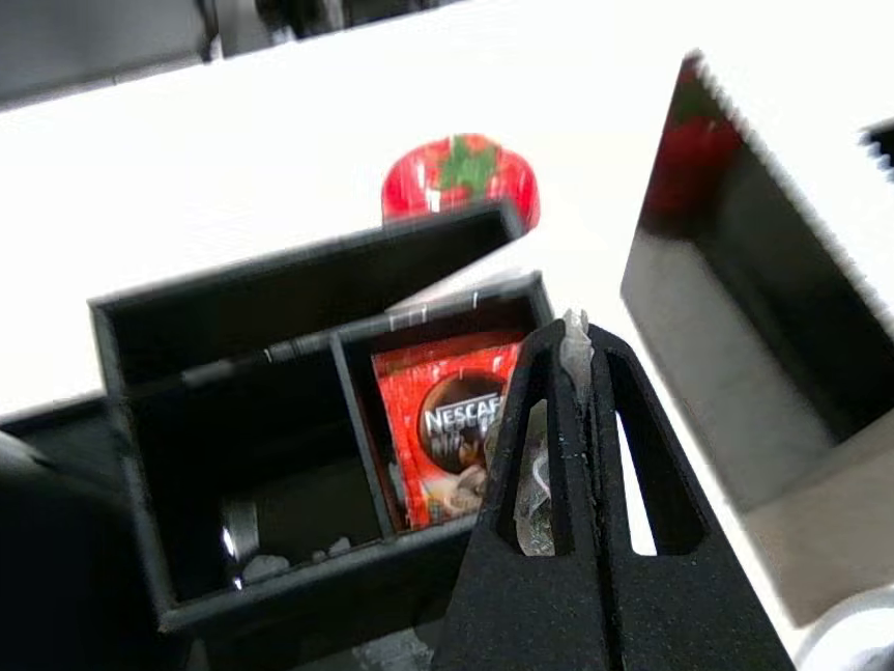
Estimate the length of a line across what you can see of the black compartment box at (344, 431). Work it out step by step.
True size: about 16.2 cm
Edge pixels: (297, 249), (396, 628)
Size in the image = sqrt((396 - 297)^2 + (628 - 249)^2) = 392 px
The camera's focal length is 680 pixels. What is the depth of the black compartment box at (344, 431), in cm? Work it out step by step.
Distance = focal length * true size / size in the image = 680 * 16.2 / 392 = 28.1 cm
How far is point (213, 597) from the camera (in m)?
0.229
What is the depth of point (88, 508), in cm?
24.0
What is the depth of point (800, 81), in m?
0.219
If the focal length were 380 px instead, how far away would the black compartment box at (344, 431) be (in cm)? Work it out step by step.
Distance = focal length * true size / size in the image = 380 * 16.2 / 392 = 15.7 cm
